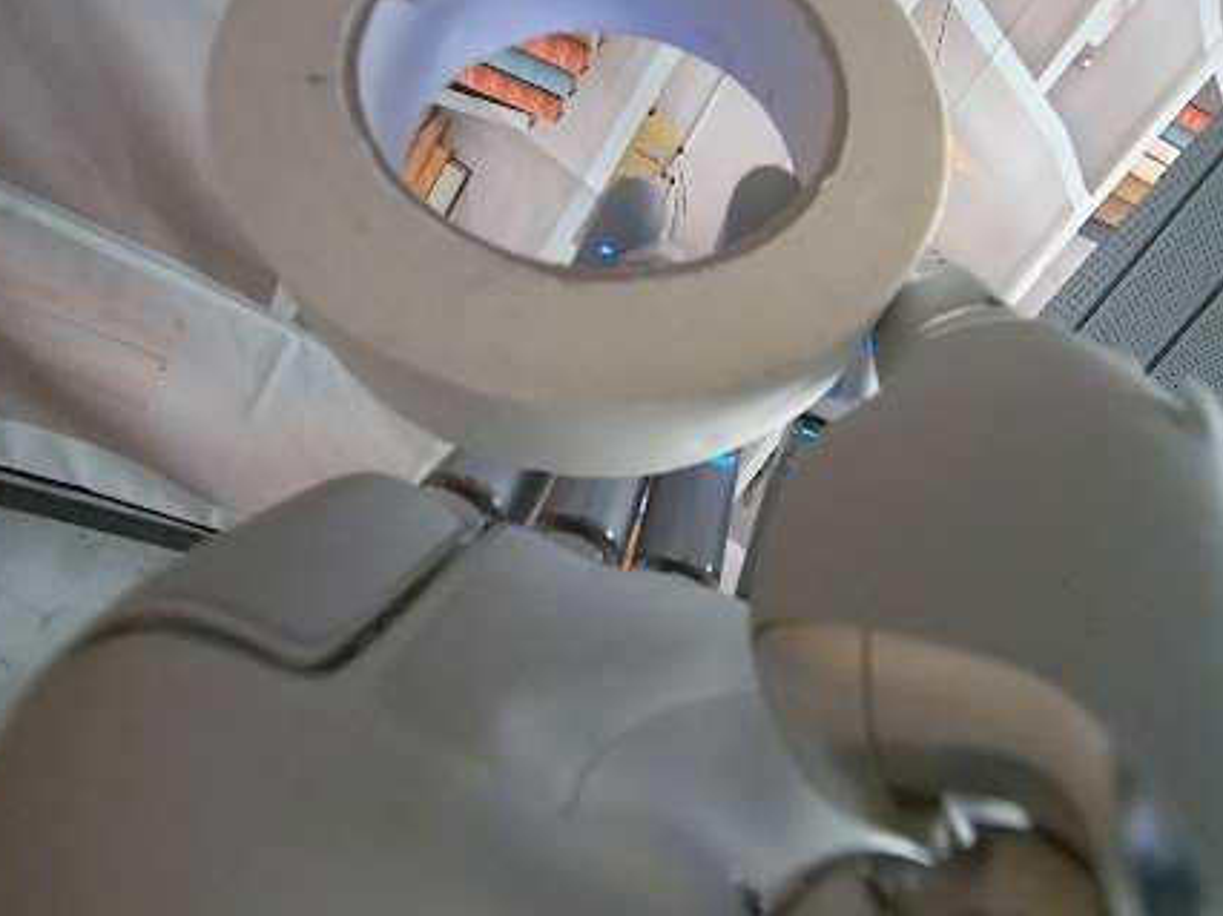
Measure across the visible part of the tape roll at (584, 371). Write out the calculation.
Physical size ≈ 10.3 cm
Edges: (222, 178), (943, 178)
Size in the image = 943 - 222 = 721 px
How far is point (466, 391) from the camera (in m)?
0.08
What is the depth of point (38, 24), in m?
0.39
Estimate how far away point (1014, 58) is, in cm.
57.6
